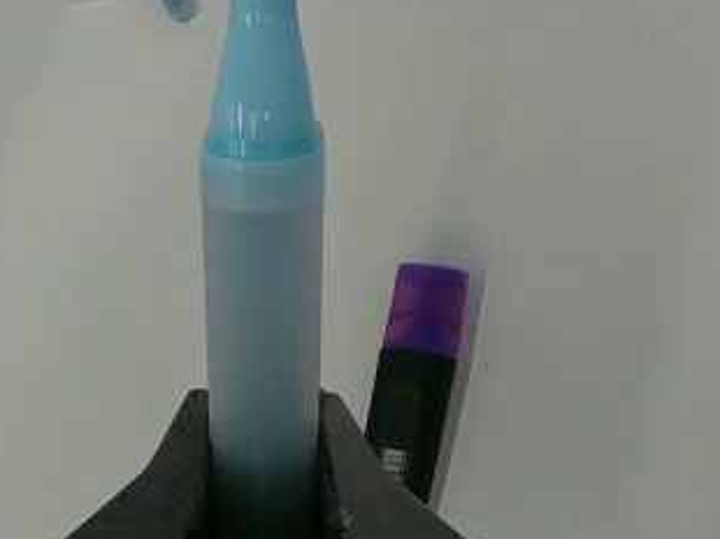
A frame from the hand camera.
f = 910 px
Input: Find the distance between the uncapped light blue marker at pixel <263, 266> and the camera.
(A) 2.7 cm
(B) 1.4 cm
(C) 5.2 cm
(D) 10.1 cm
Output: D
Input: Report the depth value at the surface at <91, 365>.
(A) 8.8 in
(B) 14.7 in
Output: B
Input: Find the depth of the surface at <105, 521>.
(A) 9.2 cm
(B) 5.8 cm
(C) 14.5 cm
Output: A
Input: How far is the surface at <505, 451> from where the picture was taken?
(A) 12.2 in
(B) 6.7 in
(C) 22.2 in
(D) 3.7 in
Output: A
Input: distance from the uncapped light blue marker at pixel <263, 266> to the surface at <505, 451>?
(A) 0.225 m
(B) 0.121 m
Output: A
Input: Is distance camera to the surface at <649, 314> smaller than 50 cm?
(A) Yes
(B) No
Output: A
